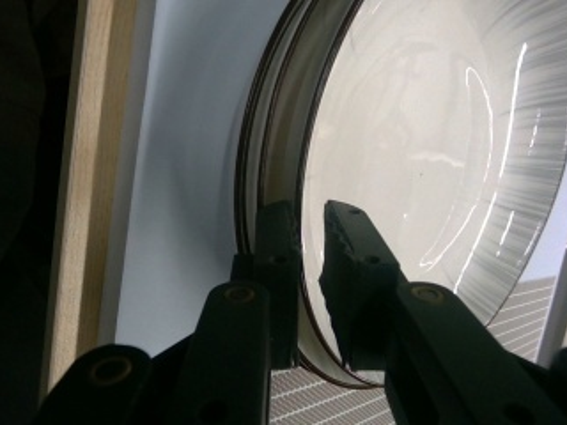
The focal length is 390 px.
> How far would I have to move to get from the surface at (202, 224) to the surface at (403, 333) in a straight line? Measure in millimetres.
87 millimetres
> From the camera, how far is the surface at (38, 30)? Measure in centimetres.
18.4 centimetres
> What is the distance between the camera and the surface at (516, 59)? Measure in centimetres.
19.9 centimetres
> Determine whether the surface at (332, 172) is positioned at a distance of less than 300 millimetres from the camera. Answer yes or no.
yes
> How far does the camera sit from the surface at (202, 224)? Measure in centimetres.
13.9 centimetres
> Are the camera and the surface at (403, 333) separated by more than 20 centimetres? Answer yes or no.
no
